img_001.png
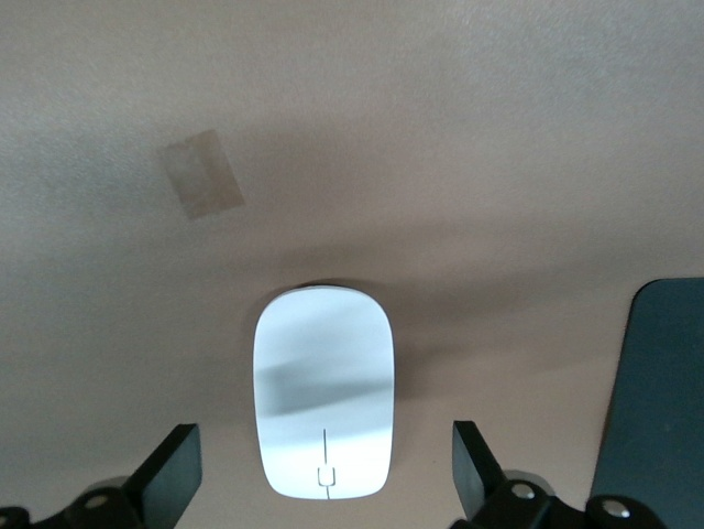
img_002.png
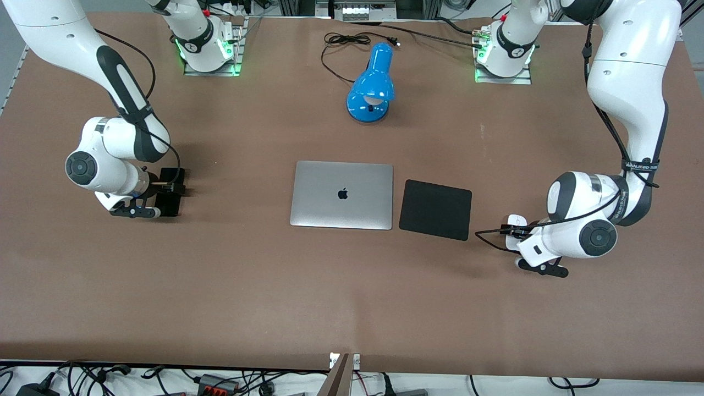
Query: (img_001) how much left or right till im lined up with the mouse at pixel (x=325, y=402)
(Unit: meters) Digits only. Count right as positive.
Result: -0.003
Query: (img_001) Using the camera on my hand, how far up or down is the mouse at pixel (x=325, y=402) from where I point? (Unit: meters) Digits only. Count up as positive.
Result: 0.002
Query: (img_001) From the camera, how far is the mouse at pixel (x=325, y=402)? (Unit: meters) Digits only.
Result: 0.186
